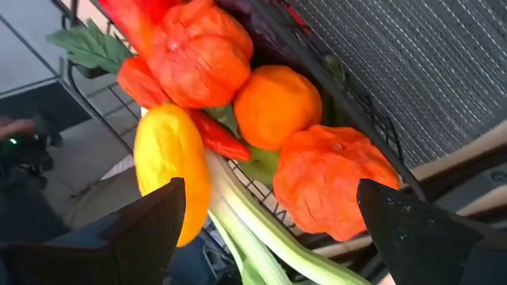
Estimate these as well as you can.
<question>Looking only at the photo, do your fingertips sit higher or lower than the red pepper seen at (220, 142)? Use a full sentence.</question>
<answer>The fingertips are lower in the photo.</answer>
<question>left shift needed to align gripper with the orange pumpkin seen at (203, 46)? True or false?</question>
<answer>true</answer>
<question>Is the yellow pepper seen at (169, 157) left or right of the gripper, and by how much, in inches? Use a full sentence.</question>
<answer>For the fingers to line up with the yellow pepper seen at (169, 157), the hand should shift 2.7 inches to the left.</answer>
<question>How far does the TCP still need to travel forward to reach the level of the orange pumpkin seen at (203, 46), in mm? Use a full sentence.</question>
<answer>Moving straight along its axis, the tool tip reaches the level of the orange pumpkin seen at (203, 46) after 93 millimeters.</answer>
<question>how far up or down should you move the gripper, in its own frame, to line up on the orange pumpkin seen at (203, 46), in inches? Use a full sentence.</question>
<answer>In the gripper frame, the vertical correction needed to align with the orange pumpkin seen at (203, 46) is 2.2 inches up.</answer>
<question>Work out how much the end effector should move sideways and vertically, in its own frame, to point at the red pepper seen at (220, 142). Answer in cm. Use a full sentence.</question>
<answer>The alignment correction needed for the red pepper seen at (220, 142) in the tool frame is 3.7 centimeters to the left and 2.1 centimeters down.</answer>
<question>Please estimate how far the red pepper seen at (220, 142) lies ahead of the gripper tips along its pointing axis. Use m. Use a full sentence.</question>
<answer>The remaining forward travel before the fingers are even with the red pepper seen at (220, 142) is 0.113 meters.</answer>
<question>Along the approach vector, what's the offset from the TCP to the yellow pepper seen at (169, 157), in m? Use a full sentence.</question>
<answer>Counting only the direction the gripper points, the yellow pepper seen at (169, 157) is ahead of the jaw tips by 0.074 meters.</answer>
